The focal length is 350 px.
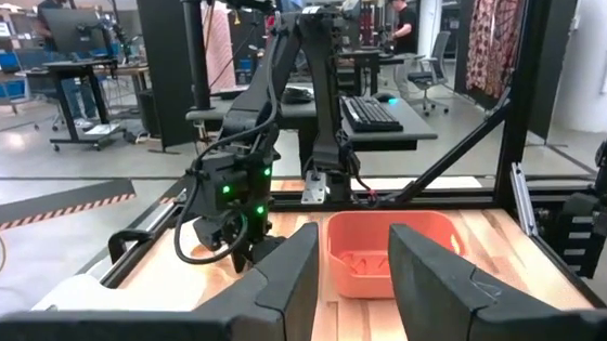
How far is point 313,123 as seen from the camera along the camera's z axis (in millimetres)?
1066

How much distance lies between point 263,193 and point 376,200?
0.32 meters

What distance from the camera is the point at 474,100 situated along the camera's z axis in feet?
15.78

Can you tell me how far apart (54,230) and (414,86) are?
4491 millimetres

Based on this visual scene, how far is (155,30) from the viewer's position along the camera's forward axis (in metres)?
3.40

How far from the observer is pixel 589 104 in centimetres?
332.0

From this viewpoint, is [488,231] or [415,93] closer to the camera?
[488,231]

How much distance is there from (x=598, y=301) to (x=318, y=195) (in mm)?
527

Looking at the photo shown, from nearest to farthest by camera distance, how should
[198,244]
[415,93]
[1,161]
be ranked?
[198,244] → [1,161] → [415,93]

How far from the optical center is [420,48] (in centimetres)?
509.1

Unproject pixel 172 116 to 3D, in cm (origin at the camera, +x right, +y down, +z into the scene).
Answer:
(-132.5, -55.1, 365.7)

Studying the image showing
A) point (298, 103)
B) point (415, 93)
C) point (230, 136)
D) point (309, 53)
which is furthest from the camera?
point (415, 93)

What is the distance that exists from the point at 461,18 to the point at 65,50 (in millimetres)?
4851

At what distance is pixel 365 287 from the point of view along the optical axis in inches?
19.71

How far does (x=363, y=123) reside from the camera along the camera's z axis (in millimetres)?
1129

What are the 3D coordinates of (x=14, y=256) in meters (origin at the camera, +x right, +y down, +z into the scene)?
(-1.778, 0.529, 2.238)

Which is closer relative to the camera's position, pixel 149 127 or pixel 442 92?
pixel 149 127

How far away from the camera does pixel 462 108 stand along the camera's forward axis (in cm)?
458.3

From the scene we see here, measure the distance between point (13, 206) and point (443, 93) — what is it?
526.7 cm

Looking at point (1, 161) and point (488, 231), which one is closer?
point (488, 231)

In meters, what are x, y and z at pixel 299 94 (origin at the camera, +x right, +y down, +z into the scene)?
(-0.011, -0.256, 1.196)

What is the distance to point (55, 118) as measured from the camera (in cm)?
500.3

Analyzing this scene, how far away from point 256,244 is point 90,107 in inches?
192.70
